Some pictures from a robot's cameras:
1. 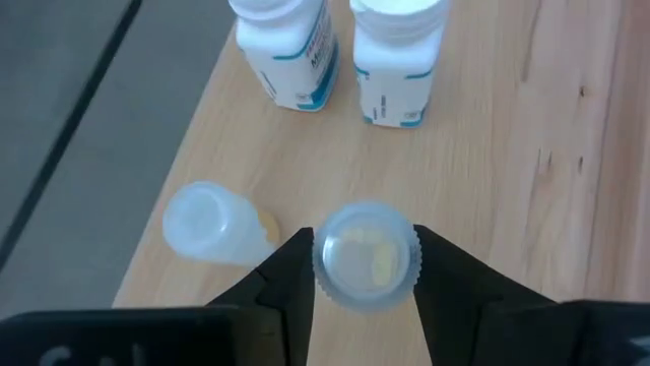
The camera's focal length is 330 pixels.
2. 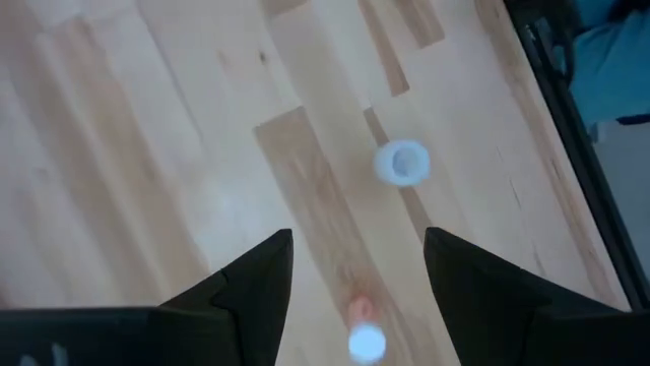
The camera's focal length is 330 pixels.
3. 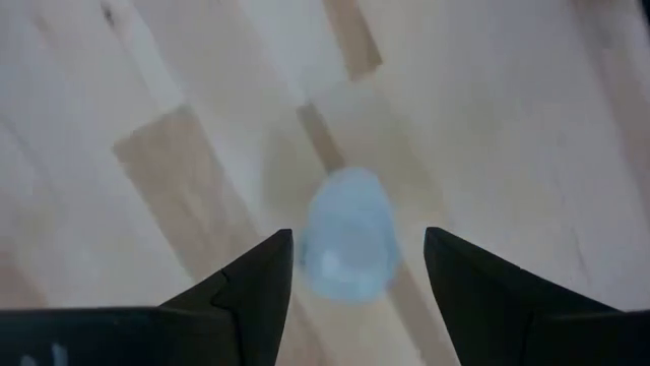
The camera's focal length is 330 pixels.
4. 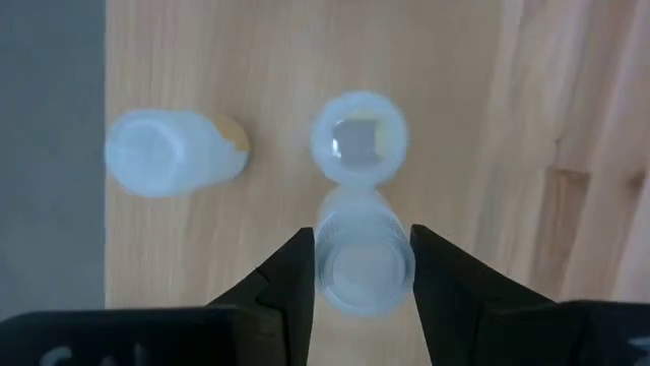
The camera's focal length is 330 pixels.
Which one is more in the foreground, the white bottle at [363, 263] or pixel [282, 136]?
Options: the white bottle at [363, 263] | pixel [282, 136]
the white bottle at [363, 263]
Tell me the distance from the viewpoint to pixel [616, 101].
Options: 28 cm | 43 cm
28 cm
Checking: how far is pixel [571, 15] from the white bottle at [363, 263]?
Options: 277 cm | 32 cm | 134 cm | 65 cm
32 cm
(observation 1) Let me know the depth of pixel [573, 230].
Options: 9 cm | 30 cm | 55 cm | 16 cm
30 cm
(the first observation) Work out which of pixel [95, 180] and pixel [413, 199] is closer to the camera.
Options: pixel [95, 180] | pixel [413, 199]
pixel [413, 199]
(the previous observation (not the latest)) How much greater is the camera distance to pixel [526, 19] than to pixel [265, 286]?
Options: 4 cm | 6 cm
6 cm
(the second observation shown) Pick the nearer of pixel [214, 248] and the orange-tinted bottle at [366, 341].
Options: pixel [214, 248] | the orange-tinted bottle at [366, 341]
the orange-tinted bottle at [366, 341]
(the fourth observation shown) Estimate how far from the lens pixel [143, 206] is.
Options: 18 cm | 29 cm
18 cm
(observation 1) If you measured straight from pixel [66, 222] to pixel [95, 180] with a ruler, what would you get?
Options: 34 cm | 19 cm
19 cm
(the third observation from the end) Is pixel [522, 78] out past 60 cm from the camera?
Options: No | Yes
No
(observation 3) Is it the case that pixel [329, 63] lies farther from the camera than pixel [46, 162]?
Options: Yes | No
No
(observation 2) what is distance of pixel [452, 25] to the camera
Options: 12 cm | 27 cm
27 cm
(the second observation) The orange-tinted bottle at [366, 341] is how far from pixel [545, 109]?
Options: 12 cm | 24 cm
24 cm
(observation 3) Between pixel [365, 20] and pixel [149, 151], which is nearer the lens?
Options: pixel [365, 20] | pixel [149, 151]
pixel [365, 20]
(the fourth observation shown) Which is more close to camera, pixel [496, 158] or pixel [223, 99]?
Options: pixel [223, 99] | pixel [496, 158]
pixel [223, 99]
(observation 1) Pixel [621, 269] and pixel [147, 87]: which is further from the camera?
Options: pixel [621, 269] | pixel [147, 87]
pixel [147, 87]
